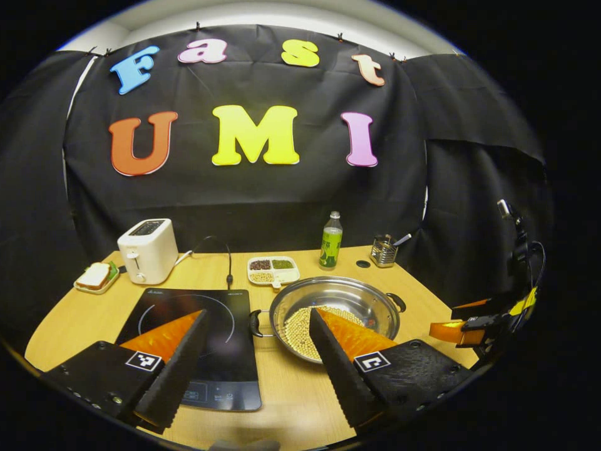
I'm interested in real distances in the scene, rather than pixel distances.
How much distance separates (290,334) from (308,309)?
0.296ft

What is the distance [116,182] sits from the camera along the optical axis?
0.523 metres

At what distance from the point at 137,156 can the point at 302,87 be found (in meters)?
0.753

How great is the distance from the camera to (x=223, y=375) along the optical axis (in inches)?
7.60

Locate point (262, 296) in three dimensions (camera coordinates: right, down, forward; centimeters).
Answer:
(-8.9, 20.2, 46.4)

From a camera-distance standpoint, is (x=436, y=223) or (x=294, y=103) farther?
(x=436, y=223)

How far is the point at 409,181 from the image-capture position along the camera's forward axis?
89.6 cm

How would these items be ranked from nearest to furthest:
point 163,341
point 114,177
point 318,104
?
point 163,341
point 114,177
point 318,104

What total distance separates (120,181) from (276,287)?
74.1 cm

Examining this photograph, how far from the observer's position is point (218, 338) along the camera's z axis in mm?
263

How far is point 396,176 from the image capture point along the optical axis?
87.2 cm

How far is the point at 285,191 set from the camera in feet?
2.500

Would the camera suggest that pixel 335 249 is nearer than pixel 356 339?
No

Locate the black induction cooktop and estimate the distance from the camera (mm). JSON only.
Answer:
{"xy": [213, 339], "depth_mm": 259}

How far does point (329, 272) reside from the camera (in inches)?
23.38

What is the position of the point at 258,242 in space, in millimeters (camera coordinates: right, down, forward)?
(-164, 75, 778)

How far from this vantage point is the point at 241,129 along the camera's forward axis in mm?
656

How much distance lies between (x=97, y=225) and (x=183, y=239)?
43.6cm
